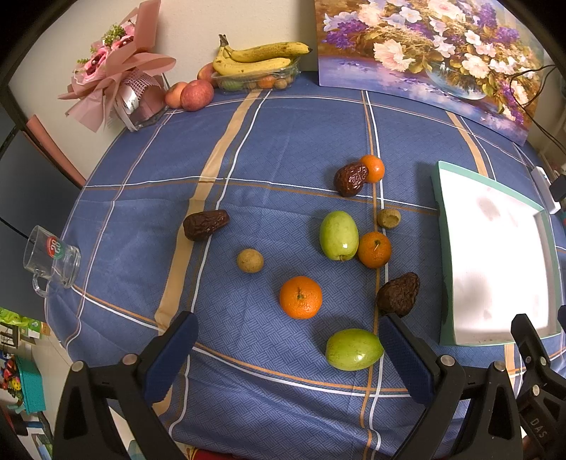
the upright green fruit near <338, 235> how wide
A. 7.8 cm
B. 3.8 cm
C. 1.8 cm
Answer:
B
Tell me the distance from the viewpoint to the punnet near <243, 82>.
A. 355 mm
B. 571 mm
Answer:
A
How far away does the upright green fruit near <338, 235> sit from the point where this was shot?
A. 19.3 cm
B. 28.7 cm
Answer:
A
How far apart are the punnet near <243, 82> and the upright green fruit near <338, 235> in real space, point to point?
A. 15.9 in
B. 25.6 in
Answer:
A
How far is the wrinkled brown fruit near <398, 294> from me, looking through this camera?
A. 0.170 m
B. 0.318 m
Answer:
A
